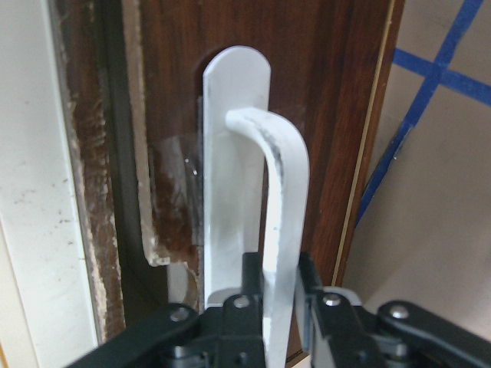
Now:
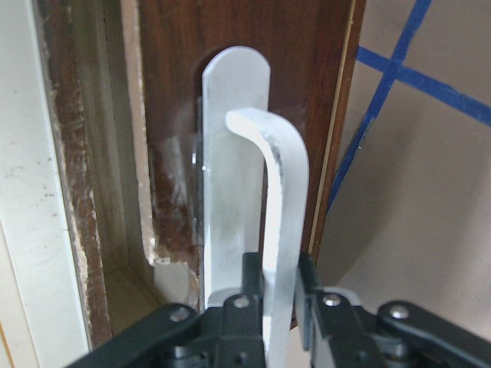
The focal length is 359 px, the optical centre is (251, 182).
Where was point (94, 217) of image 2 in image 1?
[115, 244]
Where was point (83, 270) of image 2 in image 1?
[101, 303]
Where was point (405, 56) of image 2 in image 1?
[451, 59]
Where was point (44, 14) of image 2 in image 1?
[62, 12]
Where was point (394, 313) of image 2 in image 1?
on the gripper
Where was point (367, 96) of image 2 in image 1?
[405, 102]
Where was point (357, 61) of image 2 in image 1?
[394, 65]
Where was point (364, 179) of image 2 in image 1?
[399, 192]
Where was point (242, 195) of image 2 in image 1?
moved
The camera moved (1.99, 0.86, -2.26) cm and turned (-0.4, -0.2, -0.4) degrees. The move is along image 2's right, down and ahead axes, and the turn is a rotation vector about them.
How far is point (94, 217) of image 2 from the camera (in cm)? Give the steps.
In image 1: (115, 244)
Lens distortion: small
With the camera's turn undone = (115, 244) rotated by (0.4, 0.2, 0.4) degrees = (116, 240)
Shift in y = 240 - 217 = 23 px
Pixels from centre = 240 - 182 = 58 px
Depth = (focal length * move down - pixels from centre * move ahead) / shift = (359 * 0.86 - 58 * (-2.26)) / 23 = (308.74 - (-131.08)) / 23 = 439.82 / 23 = 19.1 cm
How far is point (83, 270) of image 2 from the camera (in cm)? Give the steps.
In image 1: (101, 303)
Lens distortion: small
With the camera's turn undone = (101, 303) rotated by (0.4, 0.2, 0.4) degrees = (102, 299)
Shift in y = 299 - 270 = 29 px
Pixels from centre = 299 - 182 = 117 px
Depth = (focal length * move down - pixels from centre * move ahead) / shift = (359 * 0.86 - 117 * (-2.26)) / 29 = (308.74 - (-264.42)) / 29 = 573.16 / 29 = 19.8 cm
